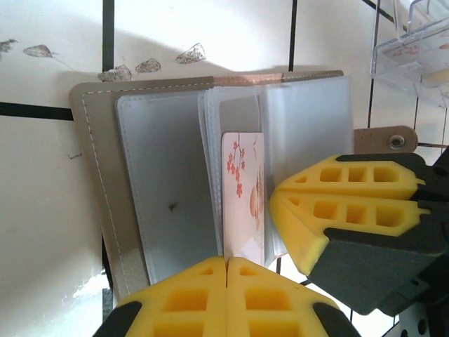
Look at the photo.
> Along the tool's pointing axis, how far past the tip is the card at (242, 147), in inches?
1.4in
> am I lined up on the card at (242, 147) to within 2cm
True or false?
False
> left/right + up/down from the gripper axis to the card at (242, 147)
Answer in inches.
Right 0.2in, up 1.2in
